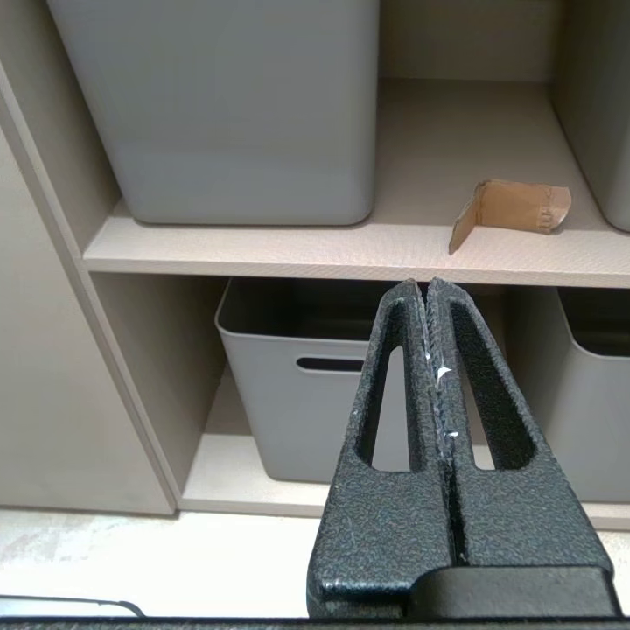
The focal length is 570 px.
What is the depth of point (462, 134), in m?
0.676
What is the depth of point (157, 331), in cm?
66.2
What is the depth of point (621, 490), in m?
0.736
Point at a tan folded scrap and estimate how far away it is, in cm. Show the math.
Pixel: (511, 211)
Opposite edges: (456, 220), (570, 196)
Size in the image = √((570 - 456)² + (220 - 196)²) = 116 px
True size ≈ 10.9 cm
Distance from the camera = focal length · true size / size in the image = 570 · 10.9 / 116 = 53.6 cm
